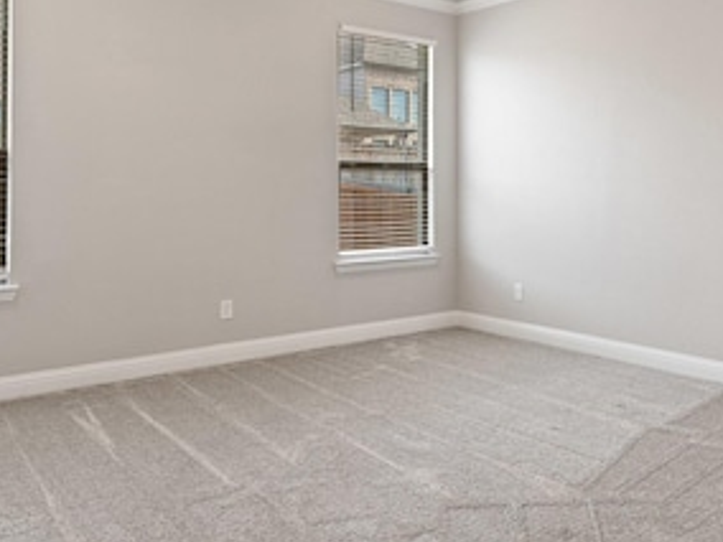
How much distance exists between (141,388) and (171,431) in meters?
0.90

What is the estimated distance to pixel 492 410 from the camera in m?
4.06

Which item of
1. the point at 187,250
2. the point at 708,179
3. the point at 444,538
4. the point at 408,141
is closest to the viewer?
the point at 444,538

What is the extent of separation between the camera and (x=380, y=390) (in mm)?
4559

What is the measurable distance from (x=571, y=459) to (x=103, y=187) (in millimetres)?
3261

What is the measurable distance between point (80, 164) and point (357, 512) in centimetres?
293

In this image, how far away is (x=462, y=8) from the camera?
236 inches

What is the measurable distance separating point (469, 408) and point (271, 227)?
2.12m

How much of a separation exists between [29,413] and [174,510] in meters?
1.71

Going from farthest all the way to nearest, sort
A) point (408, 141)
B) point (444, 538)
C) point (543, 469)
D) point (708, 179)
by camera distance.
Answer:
point (408, 141) > point (708, 179) > point (543, 469) > point (444, 538)

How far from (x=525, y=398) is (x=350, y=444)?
44.9 inches

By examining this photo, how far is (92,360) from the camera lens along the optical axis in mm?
4968

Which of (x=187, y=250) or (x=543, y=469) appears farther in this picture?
(x=187, y=250)

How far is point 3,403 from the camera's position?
15.3ft

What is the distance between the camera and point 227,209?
17.4 ft

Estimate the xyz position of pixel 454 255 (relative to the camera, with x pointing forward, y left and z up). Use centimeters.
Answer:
(631, -83, 14)

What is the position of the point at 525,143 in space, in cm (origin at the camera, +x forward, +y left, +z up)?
(556, -130, 100)

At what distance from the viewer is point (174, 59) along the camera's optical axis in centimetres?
497

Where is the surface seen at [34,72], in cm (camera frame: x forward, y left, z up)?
(457, 186, 119)

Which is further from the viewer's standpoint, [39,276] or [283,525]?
[39,276]

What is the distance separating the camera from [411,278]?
20.1 ft

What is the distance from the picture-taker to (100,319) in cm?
496

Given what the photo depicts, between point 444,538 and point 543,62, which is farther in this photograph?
point 543,62
